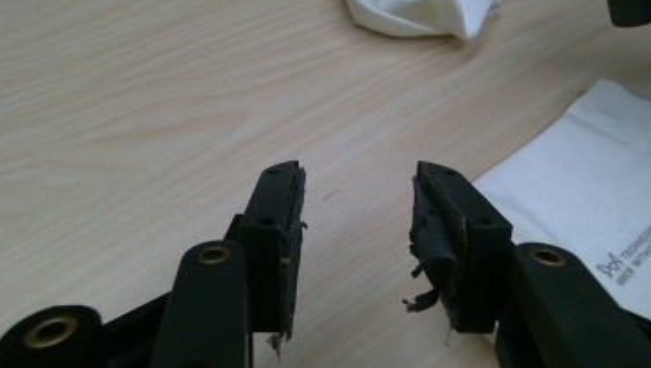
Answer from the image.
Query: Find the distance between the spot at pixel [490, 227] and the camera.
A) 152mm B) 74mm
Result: B
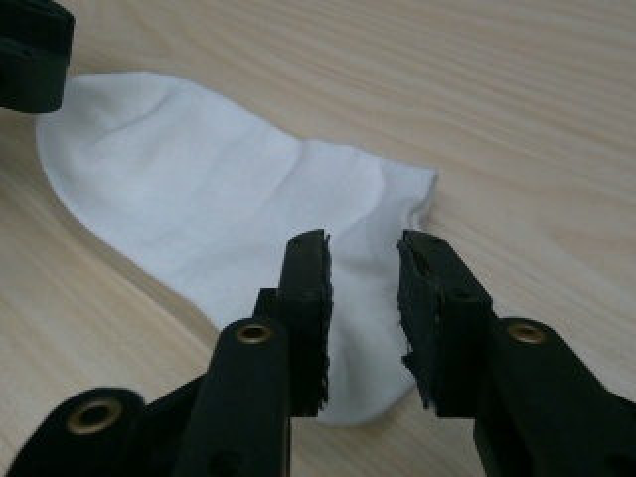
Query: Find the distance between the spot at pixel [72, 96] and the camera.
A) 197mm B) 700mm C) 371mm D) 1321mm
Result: A
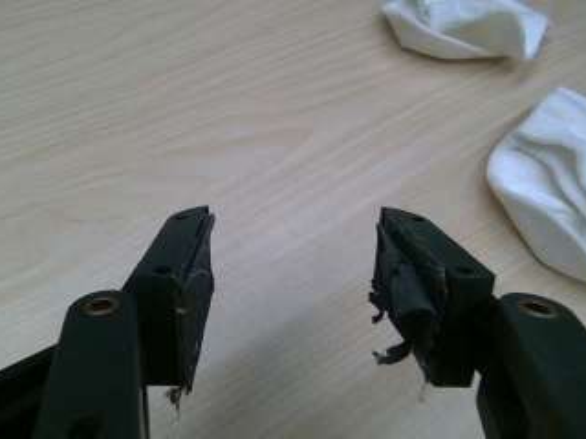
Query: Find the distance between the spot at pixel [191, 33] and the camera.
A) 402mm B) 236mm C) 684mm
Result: B
